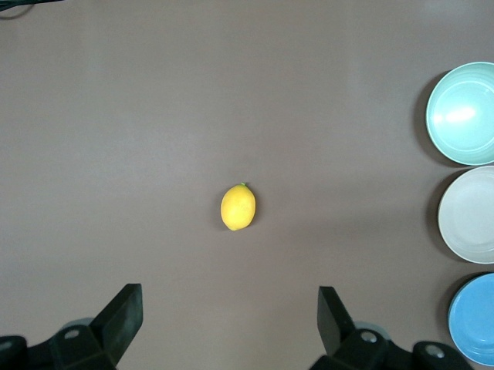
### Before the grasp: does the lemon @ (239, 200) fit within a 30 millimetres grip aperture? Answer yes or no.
No.

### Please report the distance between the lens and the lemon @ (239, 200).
Maybe 55.6 centimetres.

